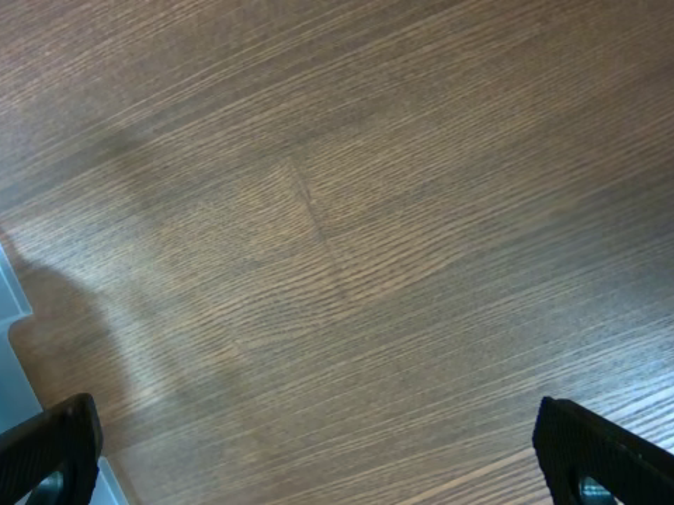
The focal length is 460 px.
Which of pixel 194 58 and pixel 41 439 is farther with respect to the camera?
pixel 194 58

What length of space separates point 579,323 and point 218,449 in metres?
0.234

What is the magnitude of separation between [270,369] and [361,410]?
62 millimetres

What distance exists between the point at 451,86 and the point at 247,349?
204 mm

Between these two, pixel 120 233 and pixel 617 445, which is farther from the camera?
pixel 120 233

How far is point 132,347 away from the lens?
0.286m

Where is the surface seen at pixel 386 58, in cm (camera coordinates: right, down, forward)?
(3.0, -11.9, 27.7)

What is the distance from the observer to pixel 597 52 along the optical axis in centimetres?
27.2

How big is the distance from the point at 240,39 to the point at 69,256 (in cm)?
17.5

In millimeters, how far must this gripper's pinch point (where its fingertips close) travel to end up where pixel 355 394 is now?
193

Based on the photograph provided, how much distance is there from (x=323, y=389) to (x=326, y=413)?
1.5 centimetres

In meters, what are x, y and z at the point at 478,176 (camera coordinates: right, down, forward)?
(0.085, -0.046, 0.275)

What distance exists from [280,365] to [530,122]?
21.2cm

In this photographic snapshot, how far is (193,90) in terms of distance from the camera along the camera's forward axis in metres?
0.282

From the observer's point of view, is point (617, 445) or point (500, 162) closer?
point (617, 445)

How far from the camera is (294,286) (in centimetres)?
28.1

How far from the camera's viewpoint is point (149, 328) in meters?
0.285

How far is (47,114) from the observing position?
0.286 m

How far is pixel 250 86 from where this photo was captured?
11.04 inches

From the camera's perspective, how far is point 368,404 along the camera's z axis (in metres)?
0.280

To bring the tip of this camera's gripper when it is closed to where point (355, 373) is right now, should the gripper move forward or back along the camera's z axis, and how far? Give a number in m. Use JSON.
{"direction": "forward", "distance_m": 0.185}

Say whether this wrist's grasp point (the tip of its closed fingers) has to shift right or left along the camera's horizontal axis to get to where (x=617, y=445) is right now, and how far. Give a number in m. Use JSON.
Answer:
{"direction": "right", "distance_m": 0.046}

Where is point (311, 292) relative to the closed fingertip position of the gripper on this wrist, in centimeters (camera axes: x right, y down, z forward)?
(-1.4, -1.0, 18.6)

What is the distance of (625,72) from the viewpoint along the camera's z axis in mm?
271

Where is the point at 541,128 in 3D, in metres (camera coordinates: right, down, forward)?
(0.122, -0.074, 0.274)
